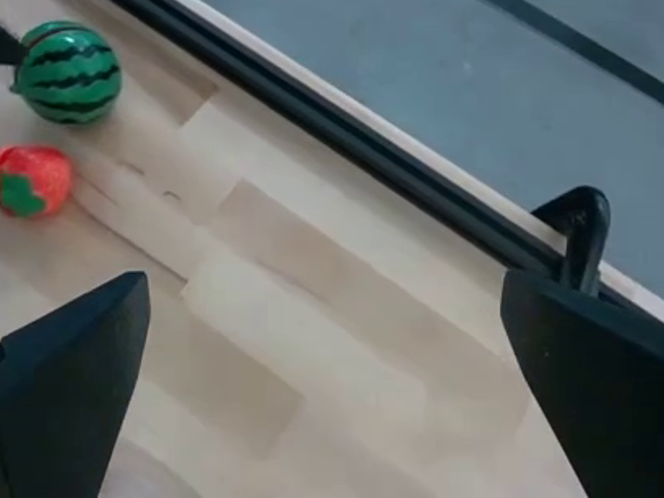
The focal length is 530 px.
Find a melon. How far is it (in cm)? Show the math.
Pixel: (67, 72)
Edge pixels: (58, 121), (80, 25)
Apparent span = sqrt((80 - 58)**2 + (121 - 25)**2) = 98 px
Real span ~ 5.9 cm
Depth = focal length * real span / apparent span = 530 * 5.9 / 98 = 31.9 cm
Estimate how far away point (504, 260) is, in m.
0.342
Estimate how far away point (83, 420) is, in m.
0.077
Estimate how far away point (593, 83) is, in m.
1.497
